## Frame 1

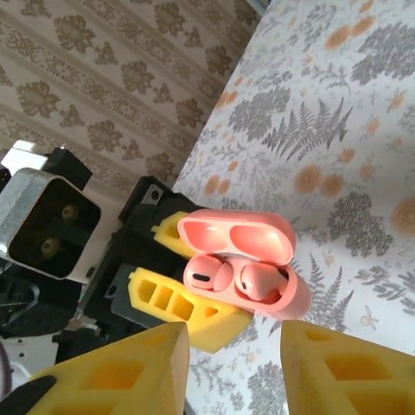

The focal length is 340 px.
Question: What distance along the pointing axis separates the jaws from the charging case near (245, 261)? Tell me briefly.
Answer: Something like 5.6 cm.

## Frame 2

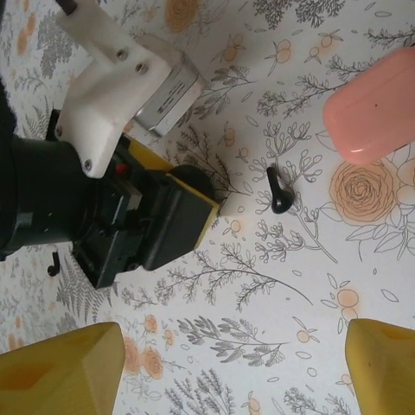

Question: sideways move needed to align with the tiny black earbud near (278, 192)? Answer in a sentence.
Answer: I'd say 3.1 cm right.

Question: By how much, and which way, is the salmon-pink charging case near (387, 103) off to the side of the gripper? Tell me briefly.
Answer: From here, 7.7 cm right.

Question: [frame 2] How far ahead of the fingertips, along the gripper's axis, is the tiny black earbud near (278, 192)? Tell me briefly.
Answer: Approx. 13.1 cm.

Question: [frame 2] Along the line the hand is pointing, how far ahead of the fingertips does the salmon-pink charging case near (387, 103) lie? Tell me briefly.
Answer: About 10.1 cm, forward only.

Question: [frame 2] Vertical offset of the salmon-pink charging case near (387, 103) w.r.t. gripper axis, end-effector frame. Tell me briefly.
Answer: 4.8 cm up in the wrist view.

